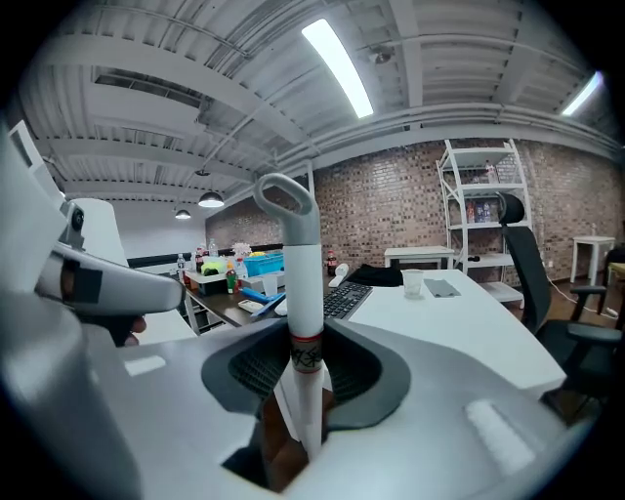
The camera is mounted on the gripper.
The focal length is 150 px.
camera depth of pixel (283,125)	1.9 meters.
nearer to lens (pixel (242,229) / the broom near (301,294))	The broom near (301,294).
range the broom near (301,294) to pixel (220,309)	0.6 meters.
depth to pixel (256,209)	3.6 meters.
